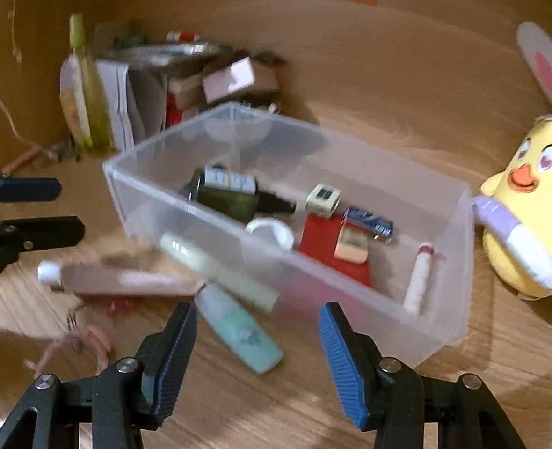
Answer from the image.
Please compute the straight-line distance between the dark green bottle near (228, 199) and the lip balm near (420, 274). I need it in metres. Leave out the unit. 0.166
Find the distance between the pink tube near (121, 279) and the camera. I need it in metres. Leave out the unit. 0.189
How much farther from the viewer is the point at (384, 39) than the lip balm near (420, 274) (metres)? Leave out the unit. 0.058
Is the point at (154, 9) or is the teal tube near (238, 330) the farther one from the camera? point at (154, 9)
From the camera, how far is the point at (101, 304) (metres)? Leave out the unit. 0.187
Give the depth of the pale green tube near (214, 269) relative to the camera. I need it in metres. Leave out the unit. 0.197
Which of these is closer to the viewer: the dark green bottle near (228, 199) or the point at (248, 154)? dark green bottle near (228, 199)
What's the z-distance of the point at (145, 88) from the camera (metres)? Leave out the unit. 0.298
